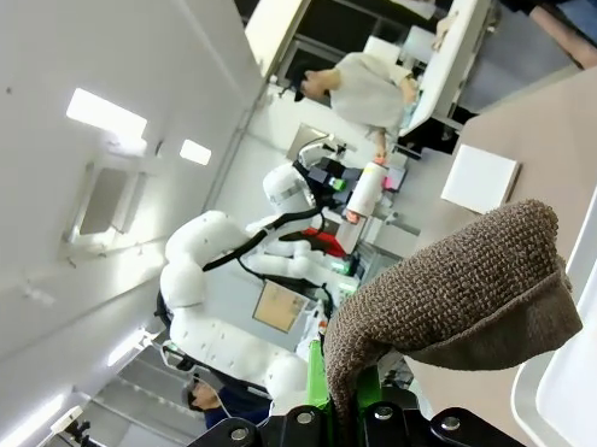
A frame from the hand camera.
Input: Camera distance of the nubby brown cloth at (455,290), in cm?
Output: approximately 11.6 centimetres
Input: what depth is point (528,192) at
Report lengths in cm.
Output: approximately 73.8 centimetres
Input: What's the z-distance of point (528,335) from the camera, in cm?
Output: approximately 11.9 centimetres
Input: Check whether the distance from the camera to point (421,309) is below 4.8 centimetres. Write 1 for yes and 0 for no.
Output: 0
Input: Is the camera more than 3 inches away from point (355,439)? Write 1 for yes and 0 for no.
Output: 1
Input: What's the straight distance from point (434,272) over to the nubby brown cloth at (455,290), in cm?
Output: approximately 0.8 centimetres
